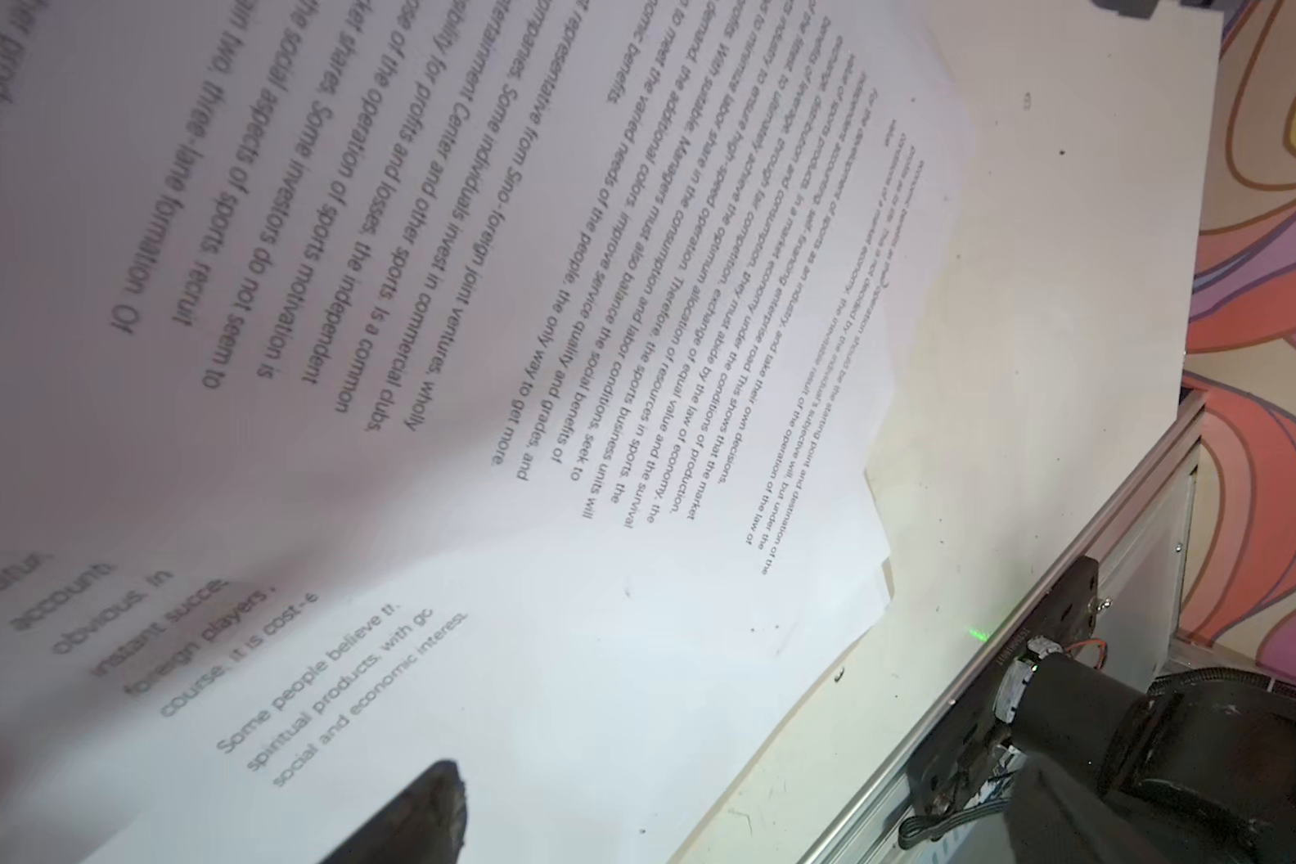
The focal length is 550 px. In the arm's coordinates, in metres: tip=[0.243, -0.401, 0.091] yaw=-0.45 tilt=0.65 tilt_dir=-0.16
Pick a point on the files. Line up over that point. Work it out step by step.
Files: pixel (537, 340)
Spot straight below the gripper: (560, 614)
Gap right in the picture ≈ -0.001 m
Gap up in the picture ≈ 0.068 m
Picture right, in the arm's axes = (cos(yaw), sin(yaw)) = (cos(-0.45), sin(-0.45)) = (0.900, -0.435)
Picture up, in the arm's axes = (-sin(yaw), cos(yaw)) = (0.435, 0.900)
Move = gap right * picture right + gap up * picture up = -0.001 * (0.900, -0.435) + 0.068 * (0.435, 0.900) = (0.029, 0.062) m
Target = tip + move = (0.243, -0.401) + (0.029, 0.062) = (0.272, -0.339) m
Length of the move = sqrt(0.029^2 + 0.062^2) = 0.068 m
Already lined up (within 0.02 m)? 0.068 >= 0.02, so no
